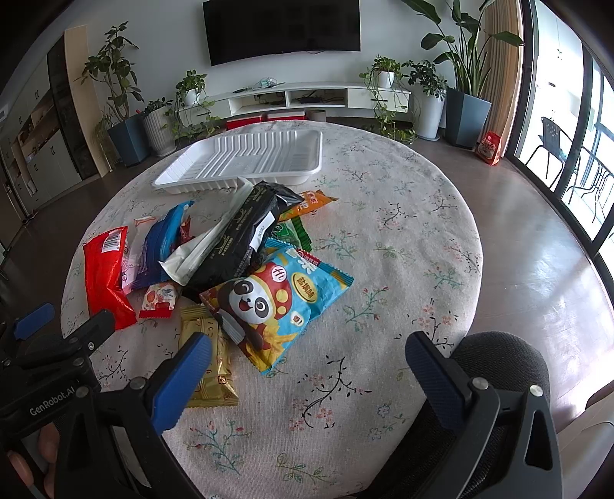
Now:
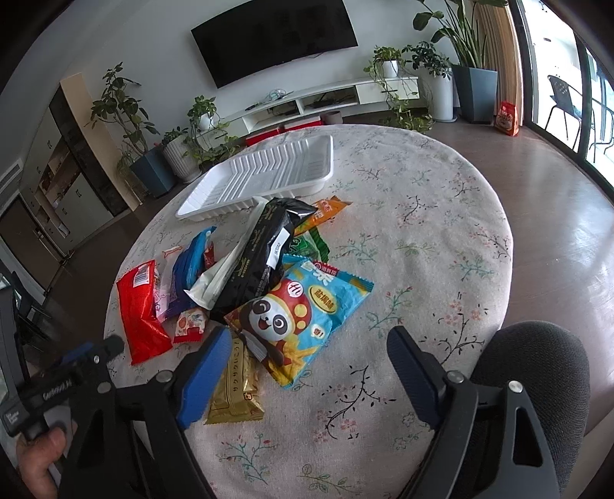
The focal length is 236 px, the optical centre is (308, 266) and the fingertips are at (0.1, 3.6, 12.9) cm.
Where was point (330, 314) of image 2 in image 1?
[309, 303]
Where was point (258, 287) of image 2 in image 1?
[238, 267]
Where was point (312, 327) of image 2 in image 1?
[292, 313]
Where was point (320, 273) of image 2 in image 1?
[304, 261]
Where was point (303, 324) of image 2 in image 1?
[284, 310]
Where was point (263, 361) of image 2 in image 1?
[240, 343]
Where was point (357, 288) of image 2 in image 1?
[337, 281]
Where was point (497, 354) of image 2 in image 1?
[466, 356]
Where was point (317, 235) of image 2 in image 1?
[299, 225]
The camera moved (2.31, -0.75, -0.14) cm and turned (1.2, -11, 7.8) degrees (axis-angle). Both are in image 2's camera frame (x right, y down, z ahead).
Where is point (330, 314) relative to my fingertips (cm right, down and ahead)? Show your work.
Same point in image 1: (309, 303)
Lens distortion: small
Corrected for the turn = (309, 303) rotated by (-1.2, 11, -7.8) degrees = (360, 305)
Shift in x = 360 − 330 = 30 px
Pixels from centre = 360 − 308 = 52 px
Depth = (focal length × move right − pixels from centre × move ahead) ÷ shift = (236 × 2.31 − 52 × (-0.14)) ÷ 30 = (545.16 − (-7.28)) ÷ 30 = 552.44 ÷ 30 = 18.4 cm
Right of the camera = (x − centre x) × depth ÷ focal length = (330 − 308) × 18.4 ÷ 236 = 1.7 cm
Down from the camera = (y − centre y) × depth ÷ focal length = (314 − 266) × 18.4 ÷ 236 = 3.7 cm
From the fingertips = (right, down, depth) − fingertips = (1.7, 3.7, 18.4) − (0.1, 3.6, 12.9) = (1.6, 0.1, 5.5) cm
Would the fingertips close on that exact spot? no
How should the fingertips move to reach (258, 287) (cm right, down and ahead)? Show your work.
Same point in image 1: (238, 267)
Lens distortion: small
Corrected for the turn = (238, 267) rotated by (-1.2, 11, -7.8) degrees = (286, 278)
Shift in x = 286 − 258 = 28 px
Pixels from centre = 286 − 308 = -22 px
Depth = (focal length × move right − pixels from centre × move ahead) ÷ shift = (236 × 2.31 − (-22) × (-0.14)) ÷ 28 = (545.16 − 3.08) ÷ 28 = 542.08 ÷ 28 = 19.4 cm
Right of the camera = (x − centre x) × depth ÷ focal length = (258 − 308) × 19.4 ÷ 236 = -4.1 cm
Down from the camera = (y − centre y) × depth ÷ focal length = (287 − 266) × 19.4 ÷ 236 = 1.7 cm
From the fingertips = (right, down, depth) − fingertips = (-4.1, 1.7, 19.4) − (0.1, 3.6, 12.9) = (-4.2, -1.9, 6.5) cm
Would the fingertips close on that exact spot? no
